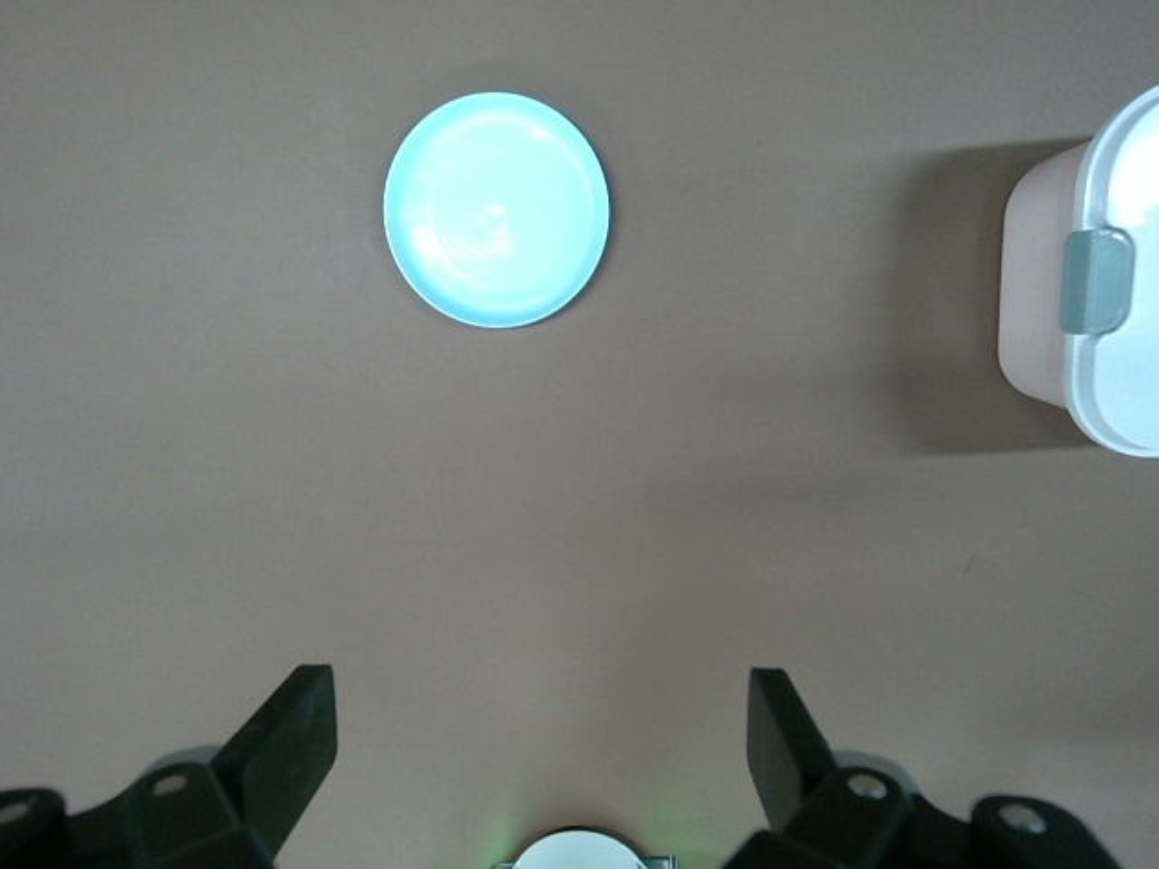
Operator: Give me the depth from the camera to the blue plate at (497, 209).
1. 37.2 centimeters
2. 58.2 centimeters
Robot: 2. 58.2 centimeters
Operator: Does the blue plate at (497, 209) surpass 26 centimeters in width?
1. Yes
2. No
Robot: 2. No
